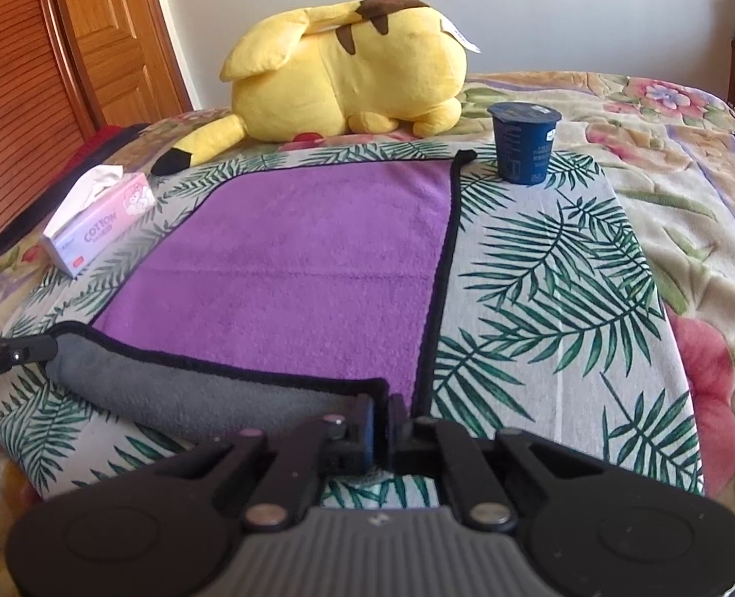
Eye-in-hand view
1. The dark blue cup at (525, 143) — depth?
About 28.4 centimeters from the camera.
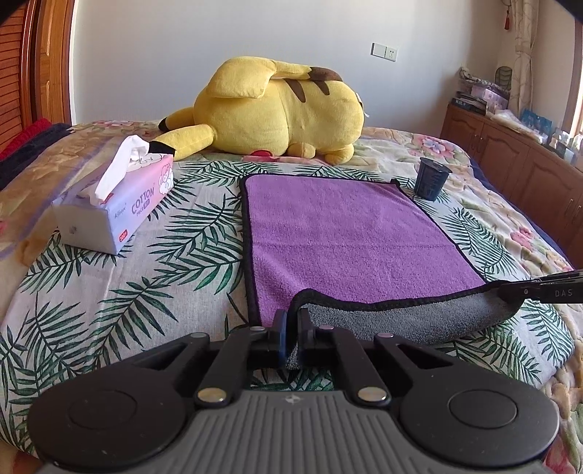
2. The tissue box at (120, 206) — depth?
About 21.3 centimeters from the camera.
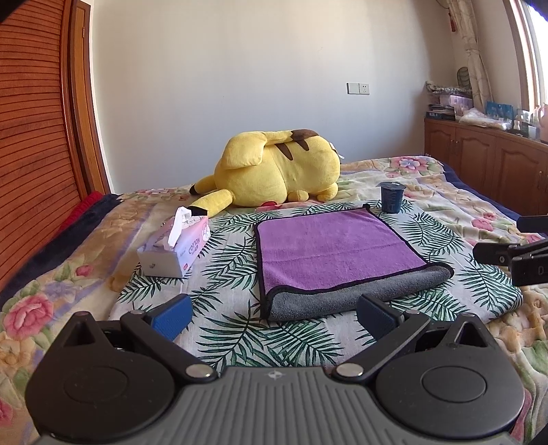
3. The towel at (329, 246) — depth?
About 45.0 centimeters from the camera.
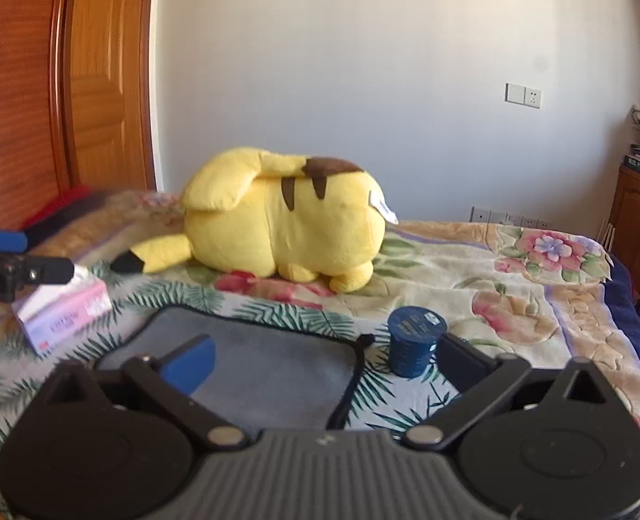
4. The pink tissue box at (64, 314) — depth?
About 36.7 centimeters from the camera.
